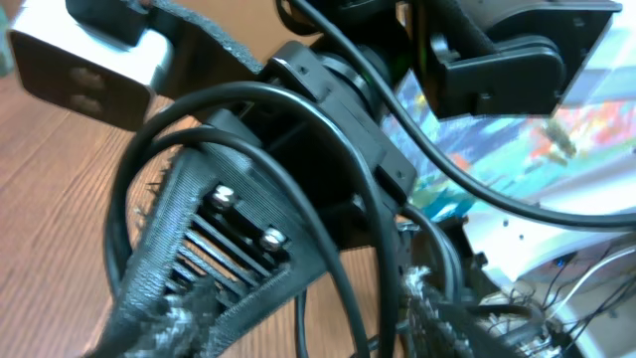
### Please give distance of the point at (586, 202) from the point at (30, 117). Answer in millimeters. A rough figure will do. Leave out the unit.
828

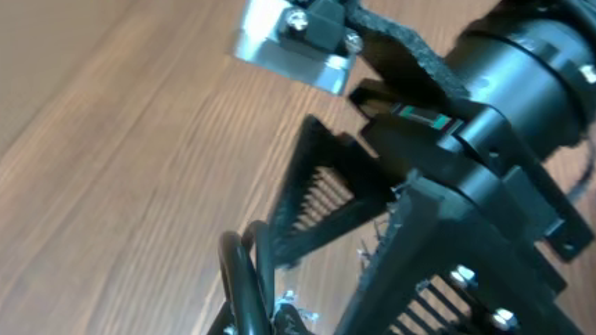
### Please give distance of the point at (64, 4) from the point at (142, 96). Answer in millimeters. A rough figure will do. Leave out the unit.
202

